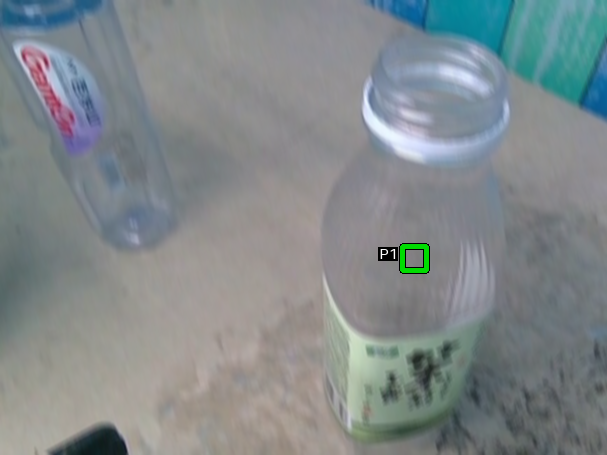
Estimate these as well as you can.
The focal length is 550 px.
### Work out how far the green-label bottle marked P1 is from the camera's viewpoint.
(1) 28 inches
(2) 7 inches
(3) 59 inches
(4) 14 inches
2

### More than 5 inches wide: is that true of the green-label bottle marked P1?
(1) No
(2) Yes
1

